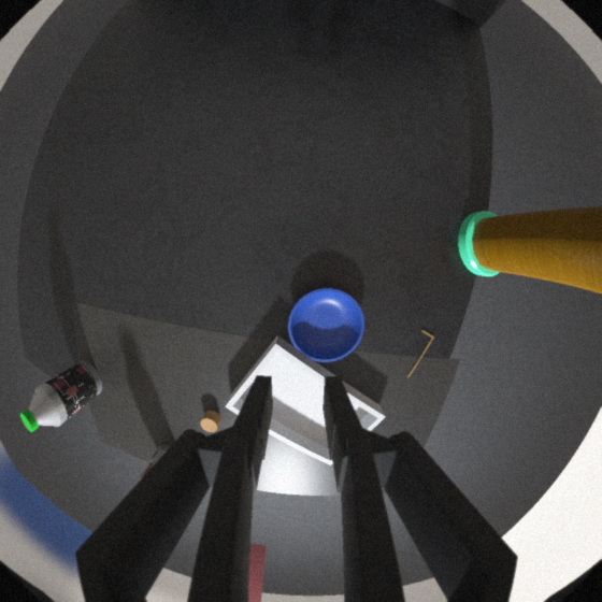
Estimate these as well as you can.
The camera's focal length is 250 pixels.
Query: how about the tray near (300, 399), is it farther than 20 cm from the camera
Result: Yes.
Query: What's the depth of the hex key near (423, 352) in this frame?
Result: 30.3 cm.
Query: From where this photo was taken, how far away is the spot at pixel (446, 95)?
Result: 23.6 cm.
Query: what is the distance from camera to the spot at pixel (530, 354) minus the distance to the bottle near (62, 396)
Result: 83.8 cm.
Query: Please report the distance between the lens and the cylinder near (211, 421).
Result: 29.9 cm.
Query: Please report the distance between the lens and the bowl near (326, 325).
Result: 29.2 cm.
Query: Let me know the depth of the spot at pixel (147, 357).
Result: 30.3 cm.
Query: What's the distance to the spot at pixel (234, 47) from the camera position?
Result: 22.0 cm.
